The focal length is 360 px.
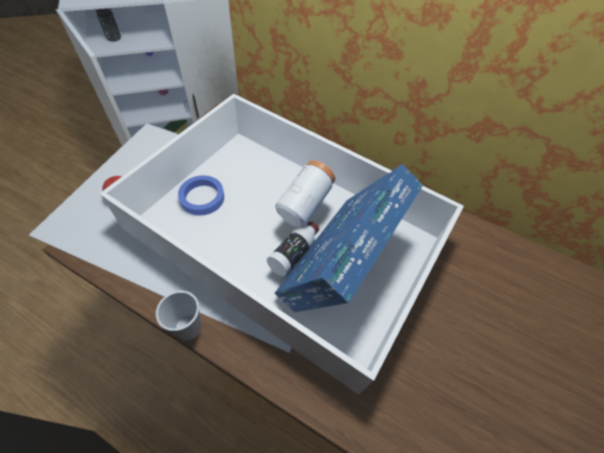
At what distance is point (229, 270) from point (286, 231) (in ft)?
0.503

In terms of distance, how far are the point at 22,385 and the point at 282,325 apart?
136.6 cm

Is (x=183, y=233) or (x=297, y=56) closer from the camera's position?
(x=183, y=233)

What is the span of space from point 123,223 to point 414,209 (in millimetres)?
630

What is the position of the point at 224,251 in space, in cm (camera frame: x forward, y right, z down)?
(76.5, -16.8, 5.4)

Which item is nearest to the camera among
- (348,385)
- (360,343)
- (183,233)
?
(348,385)

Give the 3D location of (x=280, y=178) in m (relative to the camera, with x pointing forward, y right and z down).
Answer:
(0.892, -0.053, -0.120)

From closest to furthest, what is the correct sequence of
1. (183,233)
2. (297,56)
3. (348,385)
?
(348,385) → (183,233) → (297,56)

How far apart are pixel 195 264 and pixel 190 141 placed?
0.329 meters

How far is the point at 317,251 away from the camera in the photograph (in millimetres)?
665

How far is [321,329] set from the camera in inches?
26.75

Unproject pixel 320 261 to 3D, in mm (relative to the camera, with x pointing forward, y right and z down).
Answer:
(593, 31, 59)

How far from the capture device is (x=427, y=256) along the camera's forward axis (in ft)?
2.577

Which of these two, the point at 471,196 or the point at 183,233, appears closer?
the point at 183,233

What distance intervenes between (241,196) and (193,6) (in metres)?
0.950

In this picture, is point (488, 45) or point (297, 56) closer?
point (488, 45)

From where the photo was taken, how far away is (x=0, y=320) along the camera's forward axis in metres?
1.495

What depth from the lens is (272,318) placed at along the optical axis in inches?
23.70

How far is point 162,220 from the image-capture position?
0.803 meters

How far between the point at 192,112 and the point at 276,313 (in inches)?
56.06

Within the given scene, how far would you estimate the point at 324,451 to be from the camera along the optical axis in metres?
1.290

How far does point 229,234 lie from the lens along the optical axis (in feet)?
2.594

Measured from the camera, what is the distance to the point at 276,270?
0.702 metres
